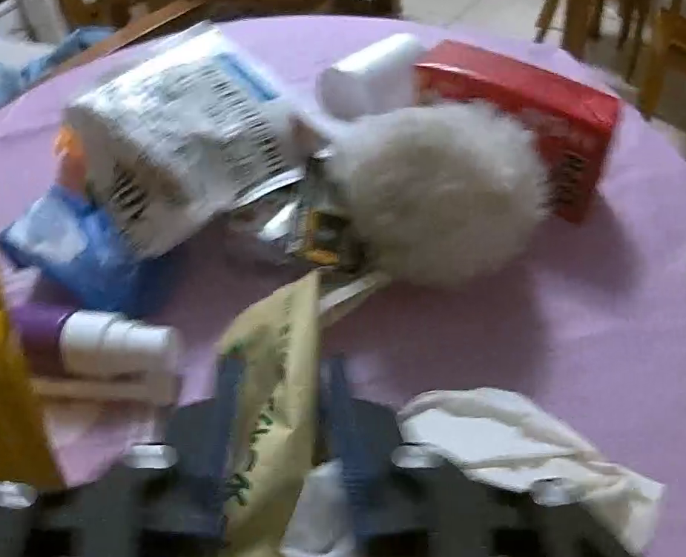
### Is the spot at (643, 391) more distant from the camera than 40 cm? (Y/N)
N

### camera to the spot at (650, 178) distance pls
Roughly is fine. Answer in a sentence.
Looking through the camera, the spot at (650, 178) is about 21 cm away.

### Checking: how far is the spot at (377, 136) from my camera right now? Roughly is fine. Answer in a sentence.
The camera is separated from the spot at (377, 136) by 14 cm.

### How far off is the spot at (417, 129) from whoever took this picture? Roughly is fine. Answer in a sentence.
The camera sees the spot at (417, 129) at a depth of 14 cm.

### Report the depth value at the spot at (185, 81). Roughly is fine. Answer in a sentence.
The camera is separated from the spot at (185, 81) by 17 cm.

